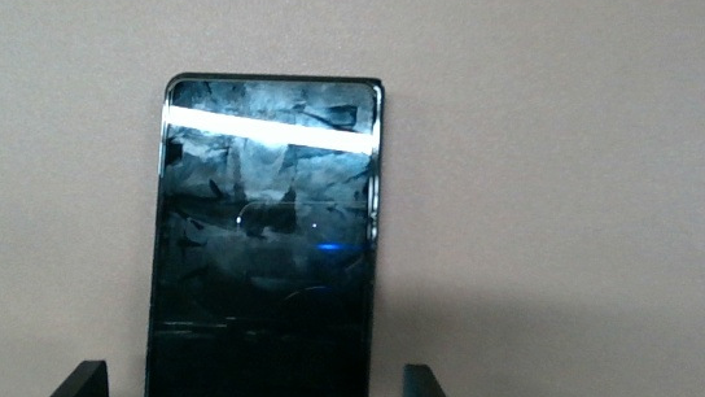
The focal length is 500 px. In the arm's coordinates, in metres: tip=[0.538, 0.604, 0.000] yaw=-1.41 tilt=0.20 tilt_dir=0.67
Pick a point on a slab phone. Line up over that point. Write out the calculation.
Slab phone: pixel (262, 296)
Spot straight below the gripper: (260, 376)
Error right in the picture ≈ 0.001 m
Error up in the picture ≈ 0.027 m
Picture right, in the arm's axes = (cos(yaw), sin(yaw)) = (cos(-1.41), sin(-1.41)) = (0.160, -0.987)
Picture up, in the arm's axes = (-sin(yaw), cos(yaw)) = (0.987, 0.160)
Move = error right · picture right + error up · picture up = 0.001 · (0.160, -0.987) + 0.027 · (0.987, 0.160) = (0.027, 0.003) m
Goal = tip + move = (0.538, 0.604) + (0.027, 0.003) = (0.565, 0.607) m
Length of the move = √(0.027² + 0.003²) = 0.027 m
Lined up already (within 0.02 m)? 0.027 ≥ 0.02, so no
